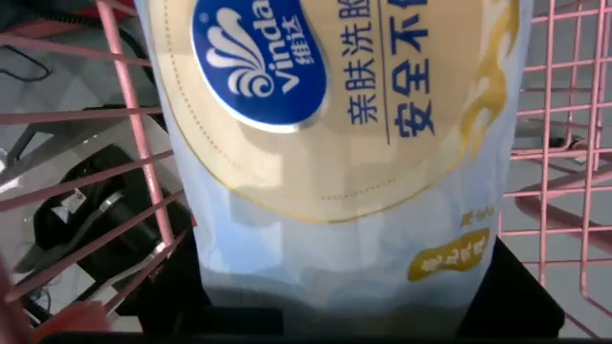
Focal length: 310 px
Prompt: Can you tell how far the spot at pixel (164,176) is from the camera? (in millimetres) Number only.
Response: 625

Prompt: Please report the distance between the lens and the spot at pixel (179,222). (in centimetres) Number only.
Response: 63.8

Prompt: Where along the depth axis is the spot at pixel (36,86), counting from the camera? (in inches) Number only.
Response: 33.9

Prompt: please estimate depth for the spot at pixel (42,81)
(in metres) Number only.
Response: 0.855

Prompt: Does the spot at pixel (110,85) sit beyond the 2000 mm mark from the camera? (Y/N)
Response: N.

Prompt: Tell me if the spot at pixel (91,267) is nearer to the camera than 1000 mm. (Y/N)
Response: Y.

